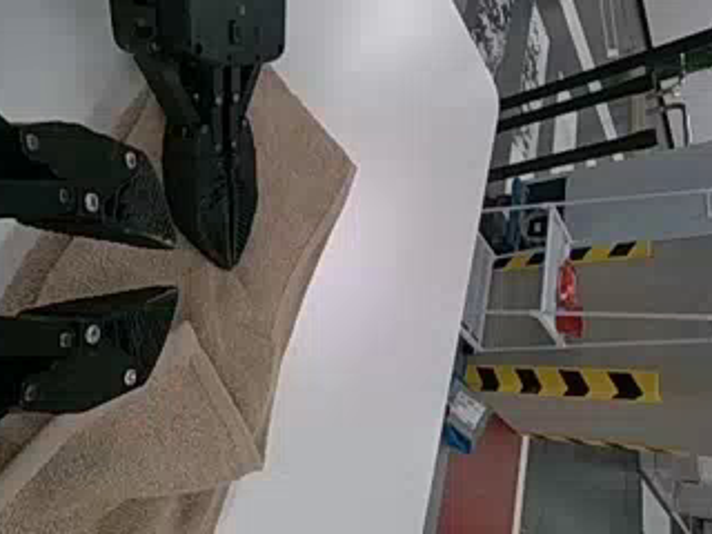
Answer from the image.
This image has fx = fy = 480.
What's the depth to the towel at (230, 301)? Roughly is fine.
0.32 m
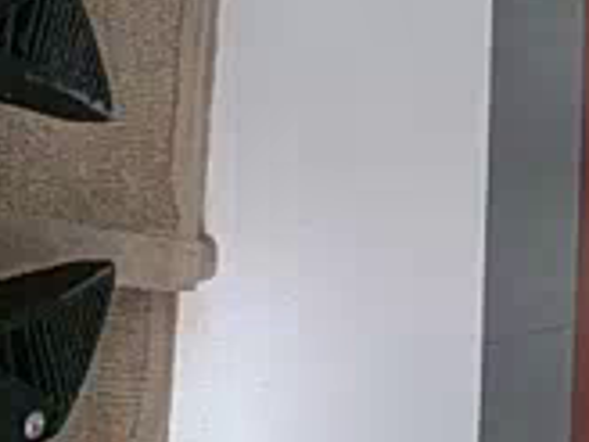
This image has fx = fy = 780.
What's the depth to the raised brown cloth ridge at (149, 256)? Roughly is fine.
0.25 m
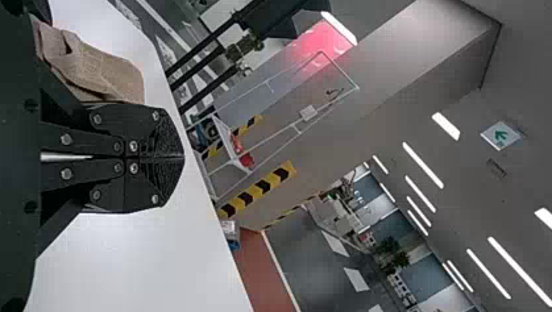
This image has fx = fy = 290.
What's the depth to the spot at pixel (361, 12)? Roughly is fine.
4.19 m
